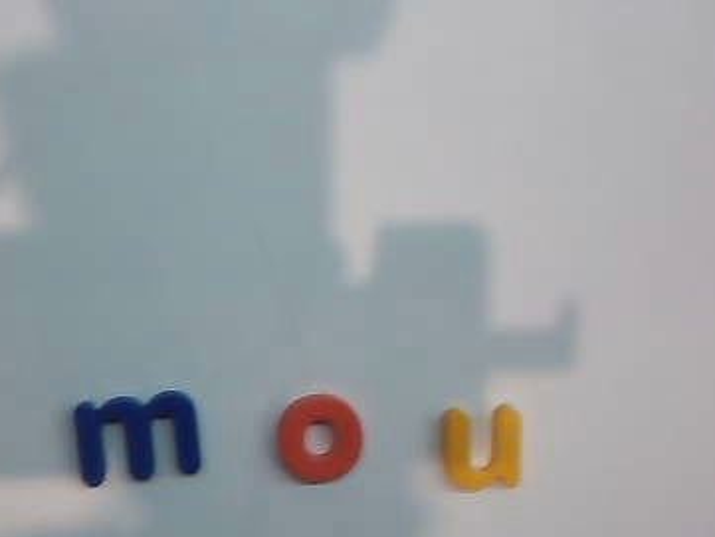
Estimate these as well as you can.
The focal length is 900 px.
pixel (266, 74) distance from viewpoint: 0.247 metres
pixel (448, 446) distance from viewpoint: 0.259 metres
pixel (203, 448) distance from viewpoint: 0.249 metres
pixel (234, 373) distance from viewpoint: 0.249 metres
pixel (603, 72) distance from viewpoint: 0.265 metres
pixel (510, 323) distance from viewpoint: 0.265 metres
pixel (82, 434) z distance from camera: 0.237 metres
